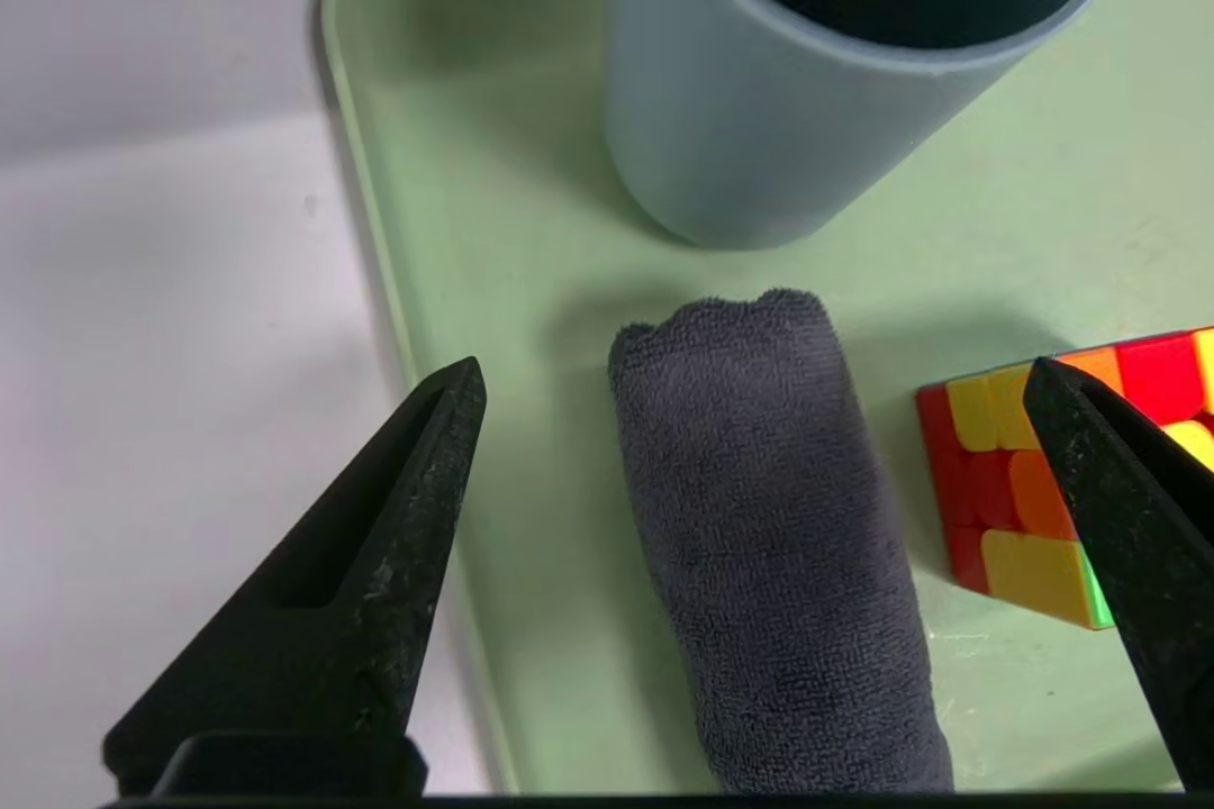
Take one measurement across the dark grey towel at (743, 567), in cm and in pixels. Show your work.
Physical size ≈ 5.4 cm
Opposite edges: (656, 590), (900, 526)
Apparent size = √((900 − 656)² + (590 − 526)²) = 252 px
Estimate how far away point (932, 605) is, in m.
0.20
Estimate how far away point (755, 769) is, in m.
0.14
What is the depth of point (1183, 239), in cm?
21.9
